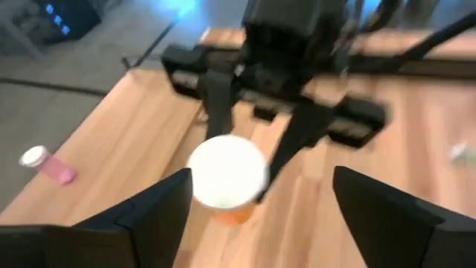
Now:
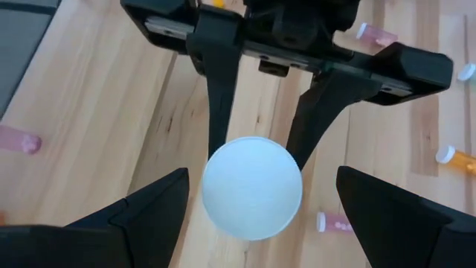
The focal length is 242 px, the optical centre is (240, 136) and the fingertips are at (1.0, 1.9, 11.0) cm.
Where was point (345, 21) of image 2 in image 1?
[303, 76]
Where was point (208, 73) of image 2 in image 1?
[210, 106]
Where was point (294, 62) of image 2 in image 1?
[275, 103]
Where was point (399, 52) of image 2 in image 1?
[350, 100]
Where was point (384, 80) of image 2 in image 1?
[337, 118]
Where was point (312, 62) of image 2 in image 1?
[288, 104]
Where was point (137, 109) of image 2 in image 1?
[159, 154]
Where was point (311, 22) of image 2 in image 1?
[280, 71]
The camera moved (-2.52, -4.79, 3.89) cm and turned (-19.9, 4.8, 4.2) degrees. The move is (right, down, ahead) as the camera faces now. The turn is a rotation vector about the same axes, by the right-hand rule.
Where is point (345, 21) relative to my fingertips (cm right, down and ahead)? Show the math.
In image 1: (303, 76)
Lens distortion: small
With the camera's turn undone = (303, 76) rotated by (19.9, -4.8, -4.2) degrees = (282, -29)
Parallax in x = 282 - 345 = -63 px
Pixels from centre = 282 - 240 = 42 px
Depth = (focal length * move right - pixels from centre * move ahead) / parallax = (242 * (-2.52) - 42 * 3.89) / (-63) = (-609.84 - 163.38) / (-63) = -773.22 / (-63) = 12.3 cm
Right of the camera = (x - centre x) * depth / focal length = (345 - 240) * 12.3 / 242 = 5.3 cm
Down from the camera = (y - centre y) * depth / focal length = (21 - 136) * 12.3 / 242 = -5.8 cm
Offset = (right, down, depth) - fingertips = (5.3, -5.8, 12.3) - (1.0, 1.9, 11.0) = (4.3, -7.7, 1.3) cm
If I closed now, would that point be between the fingertips? no
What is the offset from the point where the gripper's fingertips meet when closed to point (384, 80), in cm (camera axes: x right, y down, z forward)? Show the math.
In image 1: (337, 118)
Lens distortion: small
With the camera's turn undone = (337, 118) rotated by (19.9, -4.8, -4.2) degrees = (317, 22)
Parallax in x = 317 - 384 = -67 px
Pixels from centre = 317 - 240 = 77 px
Depth = (focal length * move right - pixels from centre * move ahead) / parallax = (242 * (-2.52) - 77 * 3.89) / (-67) = (-609.84 - 299.53) / (-67) = -909.37 / (-67) = 13.6 cm
Right of the camera = (x - centre x) * depth / focal length = (384 - 240) * 13.6 / 242 = 8.1 cm
Down from the camera = (y - centre y) * depth / focal length = (80 - 136) * 13.6 / 242 = -3.1 cm
Offset = (right, down, depth) - fingertips = (8.1, -3.1, 13.6) - (1.0, 1.9, 11.0) = (7.1, -5.0, 2.6) cm
If I closed now, would that point be between the fingertips? no
